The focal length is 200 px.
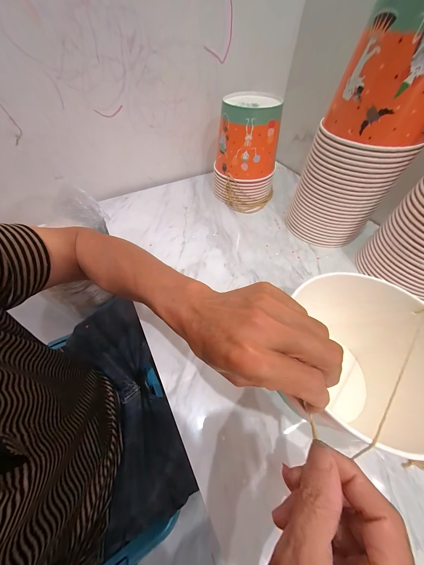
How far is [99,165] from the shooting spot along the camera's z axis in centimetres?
51.1

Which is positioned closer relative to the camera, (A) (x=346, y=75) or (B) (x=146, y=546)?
(A) (x=346, y=75)

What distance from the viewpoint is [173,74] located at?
1.456 feet

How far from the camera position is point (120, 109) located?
1.495 ft

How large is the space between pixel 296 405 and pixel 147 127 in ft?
2.197

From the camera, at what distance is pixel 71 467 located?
260 mm

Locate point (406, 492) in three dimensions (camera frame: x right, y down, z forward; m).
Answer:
(0.221, 0.239, 0.226)

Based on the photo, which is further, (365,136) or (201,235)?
(201,235)

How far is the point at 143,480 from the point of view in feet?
1.223

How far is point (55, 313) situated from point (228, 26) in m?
0.912

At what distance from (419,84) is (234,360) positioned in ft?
1.292

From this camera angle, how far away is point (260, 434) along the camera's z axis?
255mm

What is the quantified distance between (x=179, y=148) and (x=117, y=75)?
0.617ft

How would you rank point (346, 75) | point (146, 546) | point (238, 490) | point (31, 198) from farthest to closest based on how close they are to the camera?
point (31, 198) → point (146, 546) → point (346, 75) → point (238, 490)

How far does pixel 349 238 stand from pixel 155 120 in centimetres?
55.1

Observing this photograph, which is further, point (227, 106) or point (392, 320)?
point (227, 106)

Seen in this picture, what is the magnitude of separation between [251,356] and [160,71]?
60.0cm

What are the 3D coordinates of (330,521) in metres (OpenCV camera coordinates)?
(0.072, 0.144, 0.120)

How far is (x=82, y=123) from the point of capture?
0.450 metres

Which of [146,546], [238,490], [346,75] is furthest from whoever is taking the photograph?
[146,546]

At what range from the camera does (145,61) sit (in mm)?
413

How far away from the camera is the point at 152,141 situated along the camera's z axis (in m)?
0.529

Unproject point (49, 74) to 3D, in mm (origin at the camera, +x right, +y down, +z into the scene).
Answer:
(-313, -401, 383)
